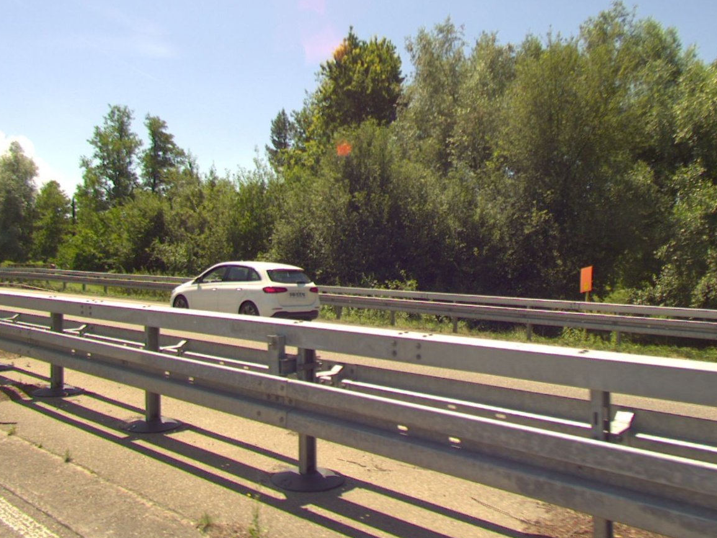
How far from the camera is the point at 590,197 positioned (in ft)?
72.6

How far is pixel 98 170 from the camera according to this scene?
63.2m

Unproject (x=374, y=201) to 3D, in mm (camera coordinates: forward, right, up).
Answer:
(22835, 595, 2435)

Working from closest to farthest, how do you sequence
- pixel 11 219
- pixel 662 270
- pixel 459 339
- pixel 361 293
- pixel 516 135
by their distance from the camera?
pixel 361 293, pixel 459 339, pixel 516 135, pixel 662 270, pixel 11 219

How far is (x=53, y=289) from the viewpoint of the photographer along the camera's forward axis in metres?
30.3

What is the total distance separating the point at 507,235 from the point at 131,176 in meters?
47.8

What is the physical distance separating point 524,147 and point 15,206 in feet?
219

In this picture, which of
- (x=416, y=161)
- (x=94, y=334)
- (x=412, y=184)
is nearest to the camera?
(x=94, y=334)

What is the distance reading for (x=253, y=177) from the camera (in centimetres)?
2756

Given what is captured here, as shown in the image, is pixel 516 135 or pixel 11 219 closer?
pixel 516 135

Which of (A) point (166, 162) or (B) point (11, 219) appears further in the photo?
(B) point (11, 219)

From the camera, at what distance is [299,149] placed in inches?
1757

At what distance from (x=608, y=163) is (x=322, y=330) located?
51.5 feet

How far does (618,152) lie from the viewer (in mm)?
23509

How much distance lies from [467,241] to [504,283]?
245 cm

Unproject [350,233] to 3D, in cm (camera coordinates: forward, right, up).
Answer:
(2254, -26, 125)

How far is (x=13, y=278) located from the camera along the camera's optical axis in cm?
3311

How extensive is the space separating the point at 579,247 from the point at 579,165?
303 cm

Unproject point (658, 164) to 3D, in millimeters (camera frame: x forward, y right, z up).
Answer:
(35861, 17504, 5922)

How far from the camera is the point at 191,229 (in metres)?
30.2

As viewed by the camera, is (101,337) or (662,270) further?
(662,270)

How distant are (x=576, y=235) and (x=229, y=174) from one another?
49.7ft

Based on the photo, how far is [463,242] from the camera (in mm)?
22774
